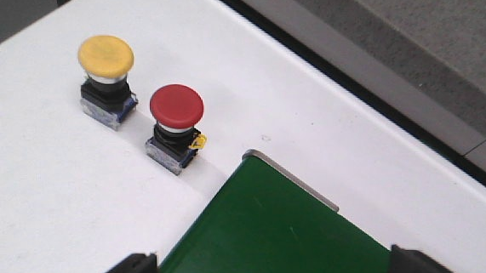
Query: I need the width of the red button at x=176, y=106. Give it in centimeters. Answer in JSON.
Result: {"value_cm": 3.7}
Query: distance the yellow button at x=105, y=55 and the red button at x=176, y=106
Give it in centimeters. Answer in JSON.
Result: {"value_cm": 6.3}
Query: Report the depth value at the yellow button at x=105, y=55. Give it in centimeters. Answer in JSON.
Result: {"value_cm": 30.1}
